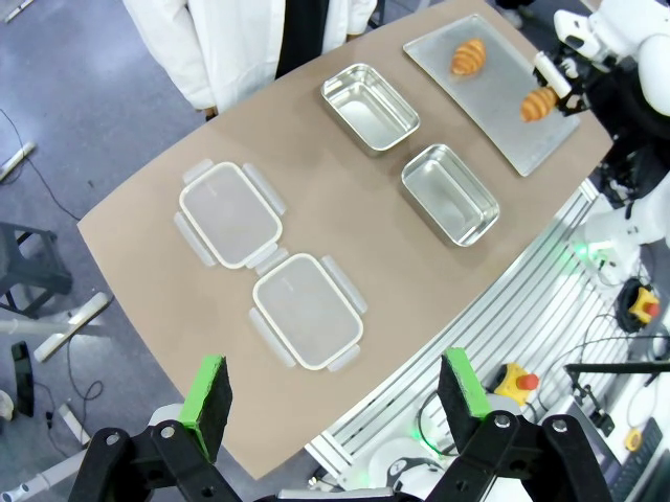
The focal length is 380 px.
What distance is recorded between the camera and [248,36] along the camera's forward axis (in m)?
0.609

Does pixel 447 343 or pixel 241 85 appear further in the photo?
pixel 447 343

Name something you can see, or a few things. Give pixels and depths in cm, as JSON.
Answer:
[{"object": "table", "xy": [345, 200], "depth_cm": 69.8}]

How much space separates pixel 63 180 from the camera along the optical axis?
150.6cm

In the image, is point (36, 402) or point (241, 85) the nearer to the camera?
point (241, 85)

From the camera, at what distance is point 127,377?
1.384 meters

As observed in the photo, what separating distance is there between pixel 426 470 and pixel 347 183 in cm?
53.9

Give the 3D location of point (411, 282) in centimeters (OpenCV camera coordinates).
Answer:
(14.0, 4.8, 68.2)

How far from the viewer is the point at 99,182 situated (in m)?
1.527

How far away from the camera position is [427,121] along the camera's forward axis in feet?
2.477

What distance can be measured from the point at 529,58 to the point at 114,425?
201.1cm

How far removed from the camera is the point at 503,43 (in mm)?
837

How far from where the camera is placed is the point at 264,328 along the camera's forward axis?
2.091 ft

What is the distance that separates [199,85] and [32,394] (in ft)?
5.396

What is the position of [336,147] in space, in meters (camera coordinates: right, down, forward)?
(0.003, -0.211, 0.718)

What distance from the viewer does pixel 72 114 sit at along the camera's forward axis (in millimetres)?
1568

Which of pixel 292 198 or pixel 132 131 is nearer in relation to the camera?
pixel 292 198

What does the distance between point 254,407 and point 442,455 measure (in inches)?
16.15
